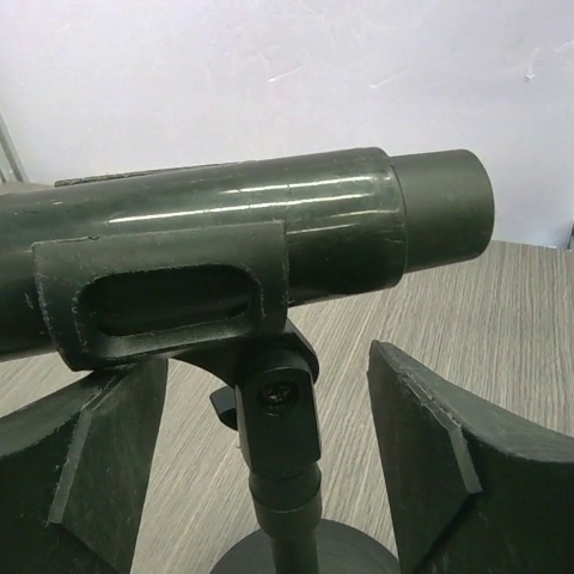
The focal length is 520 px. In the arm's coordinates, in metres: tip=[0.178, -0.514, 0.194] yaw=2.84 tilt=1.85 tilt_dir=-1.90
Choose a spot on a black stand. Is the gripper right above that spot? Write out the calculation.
Black stand: pixel (303, 544)
Spot straight below the gripper: below the picture
Gap right in the picture ≈ 0.005 m
Gap up in the picture ≈ -0.026 m (as if seen from straight overhead; perspective puts the point's pixel above the landing spot)
Picture right, in the arm's axes = (cos(yaw), sin(yaw)) = (cos(2.84), sin(2.84)) = (-0.955, 0.297)
Picture up, in the arm's axes = (-sin(yaw), cos(yaw)) = (-0.297, -0.955)
Move = gap right × picture right + gap up × picture up = 0.005 × (-0.955, 0.297) + (-0.026) × (-0.297, -0.955) = (0.003, 0.026) m
New position = tip + move = (0.178, -0.514) + (0.003, 0.026) = (0.181, -0.488) m
Length of the move = √(0.003² + 0.026²) = 0.026 m
Lined up (within 0.02 m)? 0.026 ≥ 0.02, so no
